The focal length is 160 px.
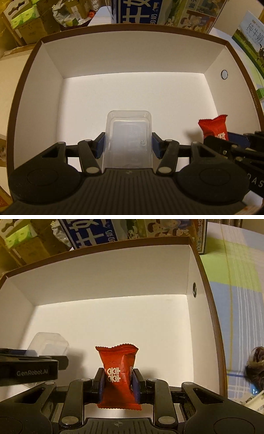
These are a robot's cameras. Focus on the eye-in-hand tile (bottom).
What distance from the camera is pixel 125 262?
8.99 inches

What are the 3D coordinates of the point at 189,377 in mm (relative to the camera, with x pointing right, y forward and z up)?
(80, 209, -68)

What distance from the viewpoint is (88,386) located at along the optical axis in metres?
0.094

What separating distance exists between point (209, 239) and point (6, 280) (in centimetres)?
48.5

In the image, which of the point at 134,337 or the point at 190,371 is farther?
the point at 134,337

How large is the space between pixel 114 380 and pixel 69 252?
0.195 metres

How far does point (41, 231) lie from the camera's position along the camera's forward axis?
2.621 ft

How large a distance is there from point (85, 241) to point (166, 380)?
11.23 inches

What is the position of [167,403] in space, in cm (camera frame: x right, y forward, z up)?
(1.7, 6.9, -3.5)

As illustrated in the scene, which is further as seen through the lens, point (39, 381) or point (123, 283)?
point (123, 283)

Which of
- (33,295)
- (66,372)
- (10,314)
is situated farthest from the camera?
(33,295)

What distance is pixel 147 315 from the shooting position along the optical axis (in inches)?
10.67

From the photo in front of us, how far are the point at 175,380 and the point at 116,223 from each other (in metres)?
0.279

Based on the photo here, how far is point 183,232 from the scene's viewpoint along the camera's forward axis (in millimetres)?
280

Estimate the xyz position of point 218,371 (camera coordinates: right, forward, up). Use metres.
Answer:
(0.065, 0.107, -0.032)

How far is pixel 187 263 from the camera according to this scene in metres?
0.216

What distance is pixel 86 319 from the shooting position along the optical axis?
29.1cm

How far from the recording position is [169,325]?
0.836ft

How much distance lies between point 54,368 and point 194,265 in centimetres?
19.3

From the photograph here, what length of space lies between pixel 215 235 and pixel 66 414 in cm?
49.5

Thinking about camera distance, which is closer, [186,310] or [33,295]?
[186,310]

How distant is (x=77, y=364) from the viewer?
250 millimetres

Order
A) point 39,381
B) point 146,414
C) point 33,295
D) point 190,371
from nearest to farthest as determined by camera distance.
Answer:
1. point 39,381
2. point 146,414
3. point 190,371
4. point 33,295
